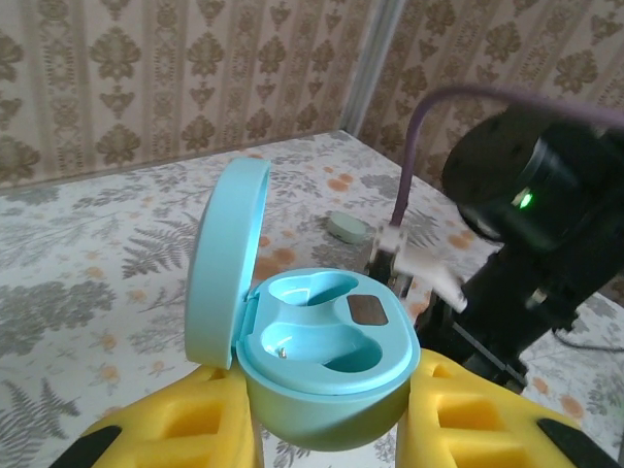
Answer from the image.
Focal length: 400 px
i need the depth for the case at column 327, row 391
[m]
approximately 0.071 m
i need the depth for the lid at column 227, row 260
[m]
approximately 0.064 m
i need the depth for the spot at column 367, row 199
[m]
approximately 0.735 m
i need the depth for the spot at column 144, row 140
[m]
approximately 0.650 m
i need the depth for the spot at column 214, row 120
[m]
approximately 0.725 m
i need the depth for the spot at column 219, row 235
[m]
approximately 0.065 m
